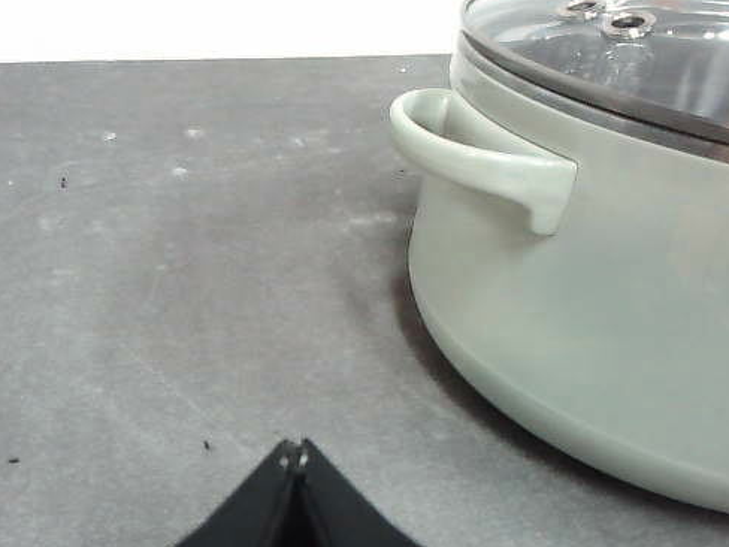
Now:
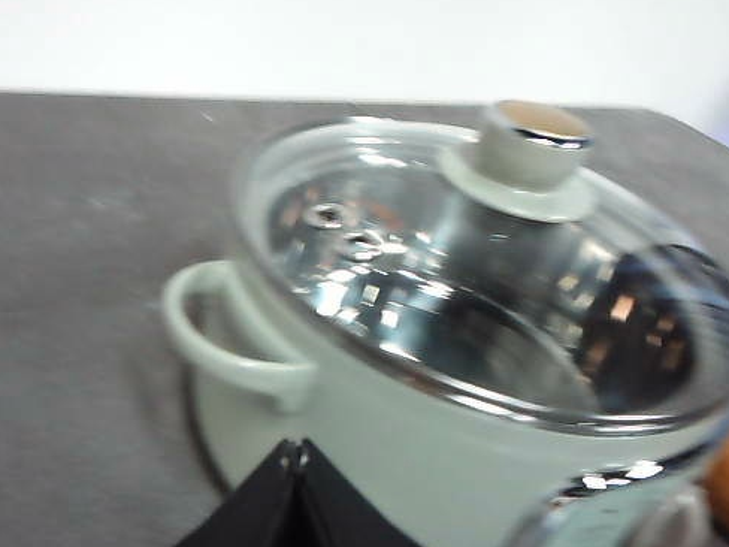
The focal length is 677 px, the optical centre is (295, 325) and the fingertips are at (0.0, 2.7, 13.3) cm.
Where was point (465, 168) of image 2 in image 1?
out of view
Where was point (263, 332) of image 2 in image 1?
[507, 138]
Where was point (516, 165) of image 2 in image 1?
out of view
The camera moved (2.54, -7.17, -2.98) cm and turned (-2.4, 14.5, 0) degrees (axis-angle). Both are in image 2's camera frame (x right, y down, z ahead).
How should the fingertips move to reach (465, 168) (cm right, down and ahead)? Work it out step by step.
In image 1: out of view, so can't triangulate
Estimated depth ~ 28.2 cm
Right of the camera = (x - centre x) * depth / focal length = (465 - 295) * 28.2 / 677 = 7.1 cm
Down from the camera = (y - centre y) * depth / focal length = (168 - 325) * 28.2 / 677 = -6.5 cm
From the fingertips = (right, down, depth) - fingertips = (7.1, -6.5, 28.2) - (0.0, 2.7, 13.3) = (7.1, -9.2, 14.9) cm
Between the fingers? no
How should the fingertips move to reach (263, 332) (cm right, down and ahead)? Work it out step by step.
In image 1: (507, 138)
Lens distortion: small
Corrected for the turn = (507, 138) rotated by (2.4, -14.5, 0) degrees = (331, 116)
Parallax in y = 116 - 332 = -216 px
Pixels from centre = 116 - 325 = -209 px
Depth = (focal length * move down - pixels from centre * move ahead) / parallax = (677 * (-7.17) - (-209) * (-2.98)) / (-216) = (-4854.09 - 622.82) / (-216) = -5476.91 / (-216) = 25.4 cm
Right of the camera = (x - centre x) * depth / focal length = (263 - 295) * 25.4 / 677 = -1.2 cm
Down from the camera = (y - centre y) * depth / focal length = (332 - 325) * 25.4 / 677 = 0.3 cm
From the fingertips = (right, down, depth) - fingertips = (-1.2, 0.3, 25.4) - (0.0, 2.7, 13.3) = (-1.2, -2.4, 12.1) cm
Between the fingers? no
